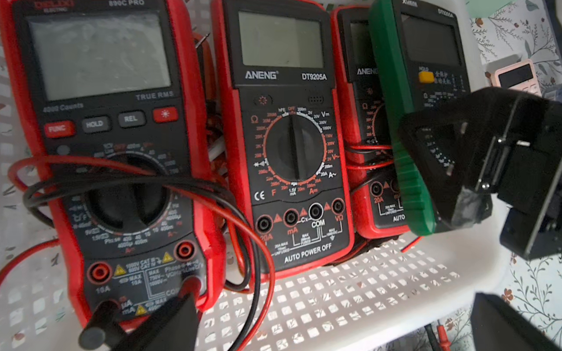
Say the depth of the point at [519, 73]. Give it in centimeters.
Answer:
35.9
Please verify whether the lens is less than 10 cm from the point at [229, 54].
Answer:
no
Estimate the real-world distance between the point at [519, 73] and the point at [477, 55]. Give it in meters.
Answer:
0.210
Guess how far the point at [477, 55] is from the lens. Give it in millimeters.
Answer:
231
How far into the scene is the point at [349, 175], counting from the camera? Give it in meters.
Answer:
0.235
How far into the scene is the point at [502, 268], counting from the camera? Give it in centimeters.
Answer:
22.8
